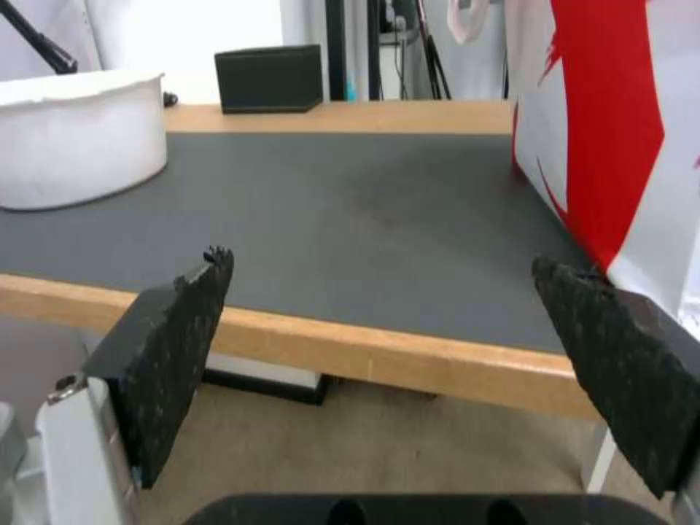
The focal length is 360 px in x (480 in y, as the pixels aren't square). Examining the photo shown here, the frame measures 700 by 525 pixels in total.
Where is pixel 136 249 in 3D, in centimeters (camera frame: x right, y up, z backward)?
(-20.7, 1.1, -34.3)

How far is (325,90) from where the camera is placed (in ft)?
3.33

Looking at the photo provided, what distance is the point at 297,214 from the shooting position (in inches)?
14.82

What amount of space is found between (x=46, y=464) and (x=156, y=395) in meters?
0.02

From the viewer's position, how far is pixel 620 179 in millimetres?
193

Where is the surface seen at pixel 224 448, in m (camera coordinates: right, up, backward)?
(-0.400, -0.441, -1.133)

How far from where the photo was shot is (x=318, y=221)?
0.36 meters

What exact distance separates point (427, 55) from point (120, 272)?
8.592 feet

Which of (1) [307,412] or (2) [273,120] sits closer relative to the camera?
(2) [273,120]

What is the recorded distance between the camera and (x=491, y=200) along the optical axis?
1.216 ft

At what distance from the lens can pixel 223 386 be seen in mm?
1325

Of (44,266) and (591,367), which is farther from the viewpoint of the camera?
(44,266)

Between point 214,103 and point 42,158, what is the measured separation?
58.2 centimetres

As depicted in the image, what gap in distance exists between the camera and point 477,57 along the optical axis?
8.873 feet

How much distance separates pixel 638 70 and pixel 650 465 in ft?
0.53

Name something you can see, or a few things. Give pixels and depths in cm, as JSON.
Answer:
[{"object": "bag", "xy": [620, 139], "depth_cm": 18.8}]

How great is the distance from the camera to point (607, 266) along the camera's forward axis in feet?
0.69

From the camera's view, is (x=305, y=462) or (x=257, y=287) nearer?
(x=257, y=287)
